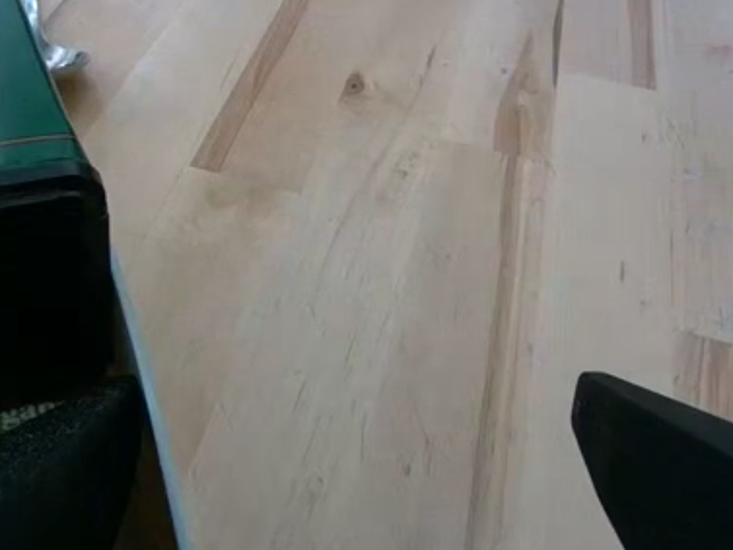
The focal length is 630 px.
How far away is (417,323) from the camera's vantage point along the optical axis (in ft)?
0.69

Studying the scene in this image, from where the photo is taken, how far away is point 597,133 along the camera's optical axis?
27.6cm

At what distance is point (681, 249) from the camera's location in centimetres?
24.2

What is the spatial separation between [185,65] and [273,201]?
8.4 cm

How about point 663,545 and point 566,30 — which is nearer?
point 663,545

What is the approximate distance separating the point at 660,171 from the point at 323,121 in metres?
0.14

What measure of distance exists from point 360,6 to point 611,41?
0.399 ft

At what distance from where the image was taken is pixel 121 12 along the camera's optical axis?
0.917 feet

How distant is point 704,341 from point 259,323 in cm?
14.8

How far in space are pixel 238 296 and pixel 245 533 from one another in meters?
0.07

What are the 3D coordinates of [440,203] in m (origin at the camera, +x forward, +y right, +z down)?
(0.242, 0.027, -0.027)

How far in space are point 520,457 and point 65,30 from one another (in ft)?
0.83

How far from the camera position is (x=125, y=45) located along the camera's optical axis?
0.876 ft

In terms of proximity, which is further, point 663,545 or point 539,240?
point 539,240

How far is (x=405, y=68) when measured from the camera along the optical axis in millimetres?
284

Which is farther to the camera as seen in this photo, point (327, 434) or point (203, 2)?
point (203, 2)

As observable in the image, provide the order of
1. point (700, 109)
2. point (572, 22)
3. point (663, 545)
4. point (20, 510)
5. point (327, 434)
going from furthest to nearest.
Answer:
point (572, 22), point (700, 109), point (327, 434), point (663, 545), point (20, 510)

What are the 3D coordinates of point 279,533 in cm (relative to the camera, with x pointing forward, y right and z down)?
(16.5, -2.4, 6.9)

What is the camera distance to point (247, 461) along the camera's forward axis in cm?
17.5

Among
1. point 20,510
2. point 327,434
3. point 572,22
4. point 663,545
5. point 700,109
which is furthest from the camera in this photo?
point 572,22

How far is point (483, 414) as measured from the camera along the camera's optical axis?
0.19 m

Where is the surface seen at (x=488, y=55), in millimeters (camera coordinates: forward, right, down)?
(299, 55, -101)

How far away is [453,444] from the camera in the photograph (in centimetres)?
18.7
